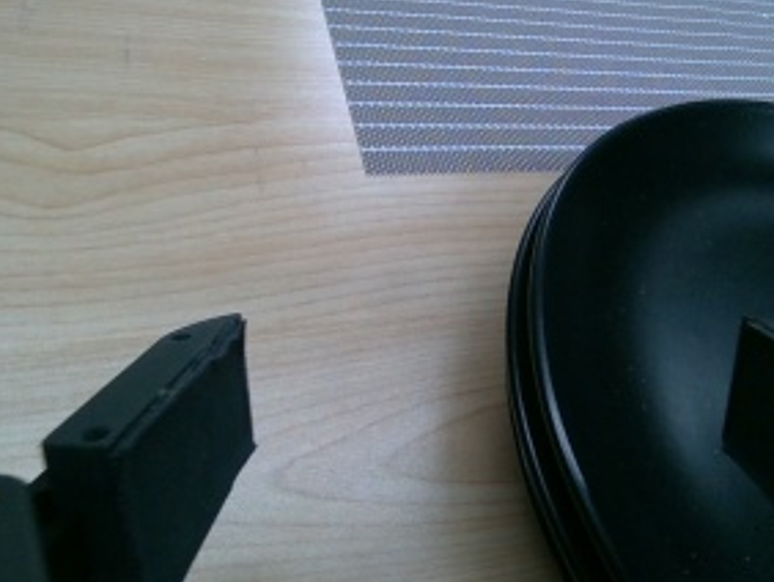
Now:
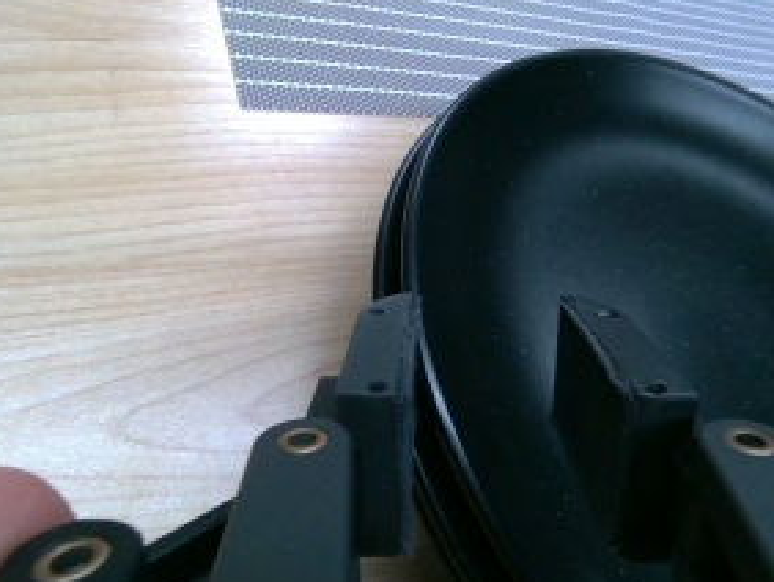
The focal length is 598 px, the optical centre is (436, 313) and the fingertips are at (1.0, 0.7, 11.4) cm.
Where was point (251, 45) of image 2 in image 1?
[372, 114]
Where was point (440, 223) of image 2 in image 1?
[564, 283]
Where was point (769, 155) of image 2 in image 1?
out of view
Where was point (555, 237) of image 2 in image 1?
[673, 290]
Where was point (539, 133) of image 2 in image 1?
[654, 186]
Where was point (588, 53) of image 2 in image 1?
[700, 105]
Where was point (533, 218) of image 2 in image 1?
[650, 271]
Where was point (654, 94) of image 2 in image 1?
[770, 140]
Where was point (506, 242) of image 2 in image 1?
[624, 298]
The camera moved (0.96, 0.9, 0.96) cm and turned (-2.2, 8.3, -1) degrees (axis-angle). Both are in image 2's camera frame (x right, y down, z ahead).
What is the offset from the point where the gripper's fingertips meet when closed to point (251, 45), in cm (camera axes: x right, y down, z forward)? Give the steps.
Same point in image 1: (372, 114)
Lens distortion: small
Without the rotation = (372, 114) rotated by (2.2, -8.3, 1) degrees = (285, 81)
Shift in y = 81 - 45 = 36 px
Pixels from centre = 81 - 313 = -232 px
Depth = (focal length × move down - pixels from centre × move ahead) / shift = (598 × 0.9 - (-232) × 0.96) / 36 = (538.2 - (-222.72)) / 36 = 760.92 / 36 = 21.1 cm
Right of the camera = (x - centre x) × depth / focal length = (251 - 436) × 21.1 / 598 = -6.5 cm
Down from the camera = (y - centre y) × depth / focal length = (45 - 313) × 21.1 / 598 = -9.5 cm
From the fingertips = (right, down, depth) - fingertips = (-6.5, -9.5, 21.1) - (1.0, 0.7, 11.4) = (-7.5, -10.2, 9.7) cm
Would closing now pinch that exact spot? no
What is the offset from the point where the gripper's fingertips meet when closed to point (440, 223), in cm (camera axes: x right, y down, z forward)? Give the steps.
Same point in image 1: (564, 283)
Lens distortion: small
Without the rotation = (564, 283) rotated by (2.2, -8.3, 1) degrees = (476, 262)
Shift in y = 262 - 223 = 39 px
Pixels from centre = 262 - 313 = -51 px
Depth = (focal length × move down - pixels from centre × move ahead) / shift = (598 × 0.9 - (-51) × 0.96) / 39 = (538.2 - (-48.96)) / 39 = 587.16 / 39 = 15.1 cm
Right of the camera = (x - centre x) × depth / focal length = (440 - 436) × 15.1 / 598 = 0.1 cm
Down from the camera = (y - centre y) × depth / focal length = (223 - 313) × 15.1 / 598 = -2.3 cm
From the fingertips = (right, down, depth) - fingertips = (0.1, -2.3, 15.1) - (1.0, 0.7, 11.4) = (-0.9, -3.0, 3.7) cm
Would closing now pinch that exact spot? no
